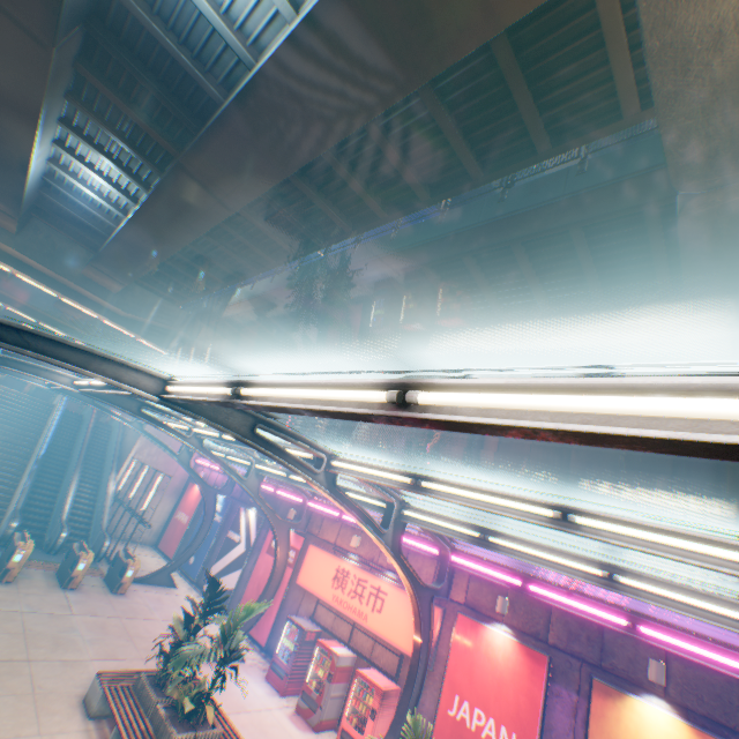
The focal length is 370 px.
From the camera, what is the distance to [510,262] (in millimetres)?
12984

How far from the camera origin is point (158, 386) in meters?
5.64

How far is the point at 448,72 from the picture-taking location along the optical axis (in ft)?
27.3

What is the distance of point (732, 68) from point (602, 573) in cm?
789

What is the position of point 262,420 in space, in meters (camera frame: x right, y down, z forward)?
(-1.99, 0.96, 6.88)

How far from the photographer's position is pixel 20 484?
19156 millimetres

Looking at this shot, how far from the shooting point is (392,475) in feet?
21.9

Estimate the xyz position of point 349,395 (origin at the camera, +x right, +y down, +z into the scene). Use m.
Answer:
(-0.15, 0.19, 2.77)

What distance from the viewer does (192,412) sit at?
19.4 ft

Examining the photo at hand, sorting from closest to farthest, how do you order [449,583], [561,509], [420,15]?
[561,509] < [420,15] < [449,583]

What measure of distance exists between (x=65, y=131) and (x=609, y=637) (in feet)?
78.8

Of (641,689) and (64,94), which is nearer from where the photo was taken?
(641,689)

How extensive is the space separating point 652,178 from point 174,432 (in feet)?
51.8

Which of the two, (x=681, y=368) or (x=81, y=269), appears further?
(x=81, y=269)

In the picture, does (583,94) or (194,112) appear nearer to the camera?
(583,94)

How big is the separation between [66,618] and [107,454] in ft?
50.2

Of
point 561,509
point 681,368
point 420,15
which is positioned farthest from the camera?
point 681,368

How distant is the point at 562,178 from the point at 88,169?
59.6 feet

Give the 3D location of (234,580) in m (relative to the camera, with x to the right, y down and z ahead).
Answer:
(-6.58, 10.30, 18.06)

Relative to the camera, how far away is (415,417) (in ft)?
7.38

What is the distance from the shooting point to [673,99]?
569cm

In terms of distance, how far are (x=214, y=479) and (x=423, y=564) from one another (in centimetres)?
1665

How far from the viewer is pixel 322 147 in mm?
9180
